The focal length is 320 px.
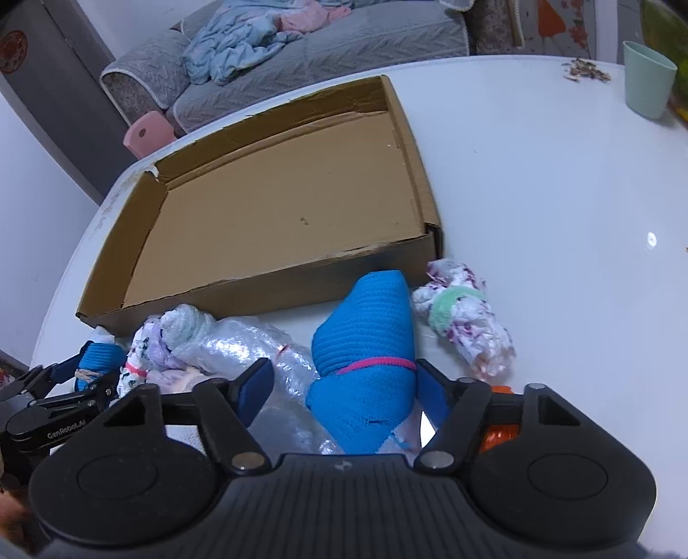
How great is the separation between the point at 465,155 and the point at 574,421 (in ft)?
0.762

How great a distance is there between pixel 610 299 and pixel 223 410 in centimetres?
20.3

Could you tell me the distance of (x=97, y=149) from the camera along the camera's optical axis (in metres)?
1.261

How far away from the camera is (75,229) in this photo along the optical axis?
89.5 cm

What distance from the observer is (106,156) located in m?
1.319

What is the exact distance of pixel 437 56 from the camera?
70.7 cm

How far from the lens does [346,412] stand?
12.7 cm

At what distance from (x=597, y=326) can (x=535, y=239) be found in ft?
0.228

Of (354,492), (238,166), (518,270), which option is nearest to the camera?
(354,492)

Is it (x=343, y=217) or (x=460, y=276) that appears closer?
(x=460, y=276)

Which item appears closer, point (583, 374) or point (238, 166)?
point (583, 374)

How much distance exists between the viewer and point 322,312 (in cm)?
19.0

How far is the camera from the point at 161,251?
10.85 inches

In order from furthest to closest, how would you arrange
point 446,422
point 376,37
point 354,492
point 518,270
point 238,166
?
point 376,37 → point 238,166 → point 518,270 → point 446,422 → point 354,492

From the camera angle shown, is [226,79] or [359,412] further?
[226,79]

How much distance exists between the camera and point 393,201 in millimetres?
215

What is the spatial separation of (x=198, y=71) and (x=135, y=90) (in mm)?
243

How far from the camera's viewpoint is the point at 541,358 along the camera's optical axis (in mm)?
148

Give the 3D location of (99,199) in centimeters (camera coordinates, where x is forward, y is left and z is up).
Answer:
(104.5, 106.1, 43.8)

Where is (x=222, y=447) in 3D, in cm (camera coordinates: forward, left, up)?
(6.1, 2.7, -3.2)

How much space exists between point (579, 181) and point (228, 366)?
10.77 inches

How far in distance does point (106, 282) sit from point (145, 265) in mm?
45

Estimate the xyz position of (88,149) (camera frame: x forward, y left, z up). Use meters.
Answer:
(1.234, 1.451, 0.853)
